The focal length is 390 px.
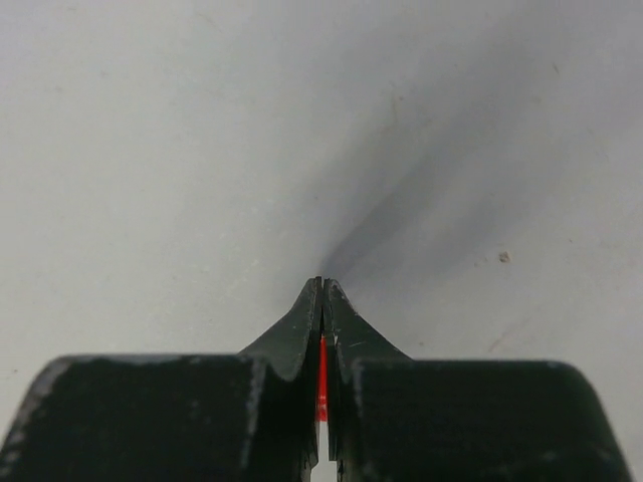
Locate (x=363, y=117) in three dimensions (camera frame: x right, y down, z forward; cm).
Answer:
(1.3, -4.5, 14.1)

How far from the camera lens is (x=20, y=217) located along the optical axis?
6.21 inches

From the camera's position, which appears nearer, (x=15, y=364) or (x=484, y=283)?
(x=484, y=283)

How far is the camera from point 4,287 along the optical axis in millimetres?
166

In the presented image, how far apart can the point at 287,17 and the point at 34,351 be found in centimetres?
17.6

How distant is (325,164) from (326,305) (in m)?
0.057

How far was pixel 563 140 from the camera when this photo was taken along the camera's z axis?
13.8 centimetres

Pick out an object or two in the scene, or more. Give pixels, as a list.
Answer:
- red-headed key (322, 382)

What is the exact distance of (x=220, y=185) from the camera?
0.490 ft

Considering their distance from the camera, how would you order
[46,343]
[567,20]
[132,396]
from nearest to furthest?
1. [132,396]
2. [567,20]
3. [46,343]

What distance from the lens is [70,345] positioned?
17.0 centimetres

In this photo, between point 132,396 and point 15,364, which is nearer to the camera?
point 132,396

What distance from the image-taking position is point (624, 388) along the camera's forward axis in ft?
0.518

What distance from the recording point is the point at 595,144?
0.137 metres

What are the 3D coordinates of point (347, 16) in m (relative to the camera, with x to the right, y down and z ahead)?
(0.007, -0.078, 0.133)

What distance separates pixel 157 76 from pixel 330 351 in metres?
0.120

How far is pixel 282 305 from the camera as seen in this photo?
0.159 metres
